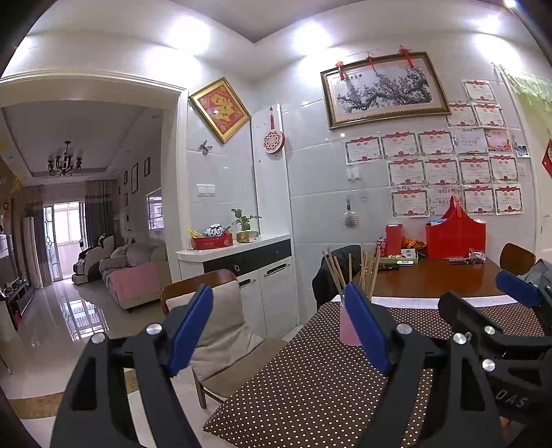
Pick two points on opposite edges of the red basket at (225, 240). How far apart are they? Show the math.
Physical span ≈ 27.8 cm
Opposite edges: (191, 246), (232, 237)
Span in pixels = √((232 - 191)² + (246 - 237)²) = 42 px
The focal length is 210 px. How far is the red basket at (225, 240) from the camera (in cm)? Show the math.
Distance from the camera = focal length × physical span / span in pixels = 210 × 27.8 / 42 = 139.0 cm
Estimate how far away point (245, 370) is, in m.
0.765
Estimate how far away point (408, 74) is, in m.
1.054
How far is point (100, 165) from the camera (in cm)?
333.0
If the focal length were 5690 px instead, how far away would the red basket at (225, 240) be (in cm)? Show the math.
Distance from the camera = focal length × physical span / span in pixels = 5690 × 27.8 / 42 = 3766.2 cm
